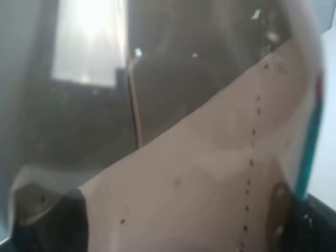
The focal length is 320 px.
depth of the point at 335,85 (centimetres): 44.2
